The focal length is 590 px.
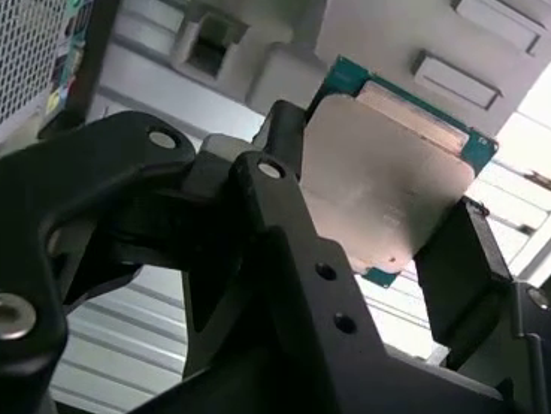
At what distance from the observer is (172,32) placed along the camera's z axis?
1.272ft

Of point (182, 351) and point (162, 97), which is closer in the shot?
point (162, 97)

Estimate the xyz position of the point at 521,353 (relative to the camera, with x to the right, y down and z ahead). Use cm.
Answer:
(4.1, 2.5, 9.5)

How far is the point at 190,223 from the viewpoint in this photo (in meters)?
0.106

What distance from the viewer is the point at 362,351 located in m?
0.074

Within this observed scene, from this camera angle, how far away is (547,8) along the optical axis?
342 millimetres

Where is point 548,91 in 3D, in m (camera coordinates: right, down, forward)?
(0.181, -0.076, 0.376)

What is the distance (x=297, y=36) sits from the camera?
10.80 inches

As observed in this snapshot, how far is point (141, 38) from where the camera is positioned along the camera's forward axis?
15.44 inches

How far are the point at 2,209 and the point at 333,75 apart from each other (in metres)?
0.079

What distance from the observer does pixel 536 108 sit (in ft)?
1.256

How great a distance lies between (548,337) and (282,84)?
166 mm

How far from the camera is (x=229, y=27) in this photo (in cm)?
36.7

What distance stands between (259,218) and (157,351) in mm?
485

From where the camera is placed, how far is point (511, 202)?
42.3 cm

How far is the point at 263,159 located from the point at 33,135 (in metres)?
0.294

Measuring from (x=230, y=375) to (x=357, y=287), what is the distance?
23 mm

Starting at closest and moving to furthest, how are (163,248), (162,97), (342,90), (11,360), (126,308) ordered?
(11,360) → (163,248) → (342,90) → (162,97) → (126,308)

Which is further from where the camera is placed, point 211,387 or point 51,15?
point 51,15

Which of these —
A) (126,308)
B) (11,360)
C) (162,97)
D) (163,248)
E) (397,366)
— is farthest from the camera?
(126,308)

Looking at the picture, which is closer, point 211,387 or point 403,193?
point 211,387

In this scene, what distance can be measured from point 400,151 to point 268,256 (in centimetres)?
6.1

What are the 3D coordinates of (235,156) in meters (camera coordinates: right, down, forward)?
(-0.008, -0.010, 0.122)
